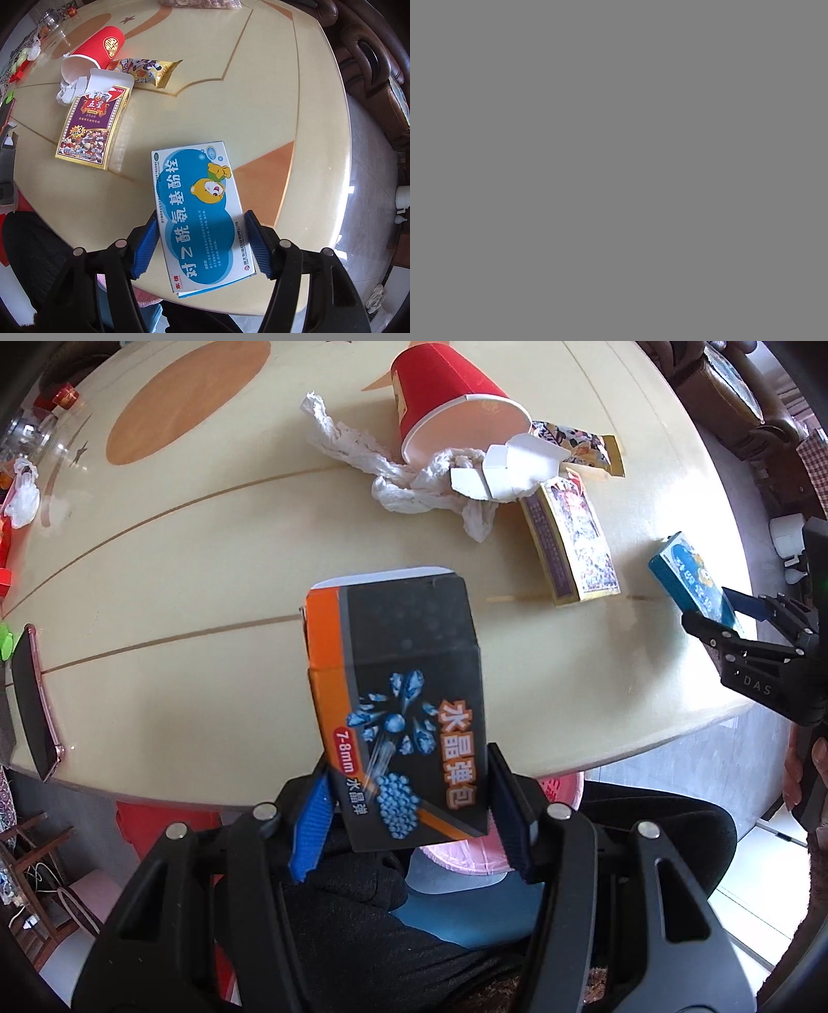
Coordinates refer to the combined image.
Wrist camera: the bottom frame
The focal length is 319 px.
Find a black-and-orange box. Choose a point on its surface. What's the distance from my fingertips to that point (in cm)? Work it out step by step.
Where the fingertips would meet: pixel (414, 756), depth: about 13.1 cm
Black-and-orange box: pixel (395, 702), depth: about 9.1 cm
Ahead = object depth - fingertip depth = 9.1 - 13.1 = -4.0 cm
Right of the fingertips: about -0.5 cm
Down from the fingertips: about -2.6 cm
Total distance = sqrt(ahead^2 + right^2 + down^2) = sqrt((-4.0)^2 + (-0.5)^2 + (-2.6)^2) = 4.8 cm
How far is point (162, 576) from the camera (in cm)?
16.6
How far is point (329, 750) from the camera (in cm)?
9.2
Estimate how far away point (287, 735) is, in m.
0.179
